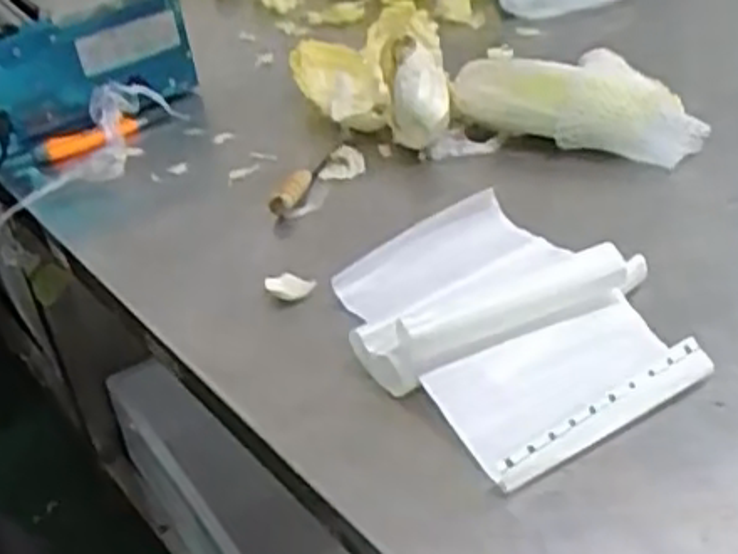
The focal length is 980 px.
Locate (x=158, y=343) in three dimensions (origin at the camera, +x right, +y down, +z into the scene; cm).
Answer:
(-21.3, 6.7, 99.7)

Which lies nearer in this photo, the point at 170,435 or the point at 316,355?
the point at 316,355

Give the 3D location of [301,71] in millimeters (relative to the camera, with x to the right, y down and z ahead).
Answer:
(-105, -318, 1520)

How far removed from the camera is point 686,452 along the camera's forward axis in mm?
761

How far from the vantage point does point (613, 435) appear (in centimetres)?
76.7

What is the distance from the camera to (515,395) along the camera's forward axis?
2.634 feet

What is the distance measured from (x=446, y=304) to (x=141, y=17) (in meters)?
0.927

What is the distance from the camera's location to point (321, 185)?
1.259m

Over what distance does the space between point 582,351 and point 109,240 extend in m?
0.645

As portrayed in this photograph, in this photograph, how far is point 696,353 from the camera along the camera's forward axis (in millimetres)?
797

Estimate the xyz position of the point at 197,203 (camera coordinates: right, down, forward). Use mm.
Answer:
(-222, -94, 1270)

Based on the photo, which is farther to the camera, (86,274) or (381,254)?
(86,274)

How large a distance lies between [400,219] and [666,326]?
0.321m

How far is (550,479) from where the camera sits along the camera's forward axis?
0.739m

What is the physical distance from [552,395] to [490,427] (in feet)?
0.187

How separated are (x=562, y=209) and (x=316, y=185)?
0.329 meters

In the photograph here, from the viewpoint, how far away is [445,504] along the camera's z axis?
2.451ft

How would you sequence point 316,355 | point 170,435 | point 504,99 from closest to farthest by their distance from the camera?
point 316,355 → point 504,99 → point 170,435

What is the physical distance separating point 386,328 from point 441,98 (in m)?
0.487

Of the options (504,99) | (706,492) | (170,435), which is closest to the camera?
(706,492)

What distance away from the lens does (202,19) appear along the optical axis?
6.698ft

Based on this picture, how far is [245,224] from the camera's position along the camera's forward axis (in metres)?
1.202

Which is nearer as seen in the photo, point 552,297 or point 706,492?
point 706,492
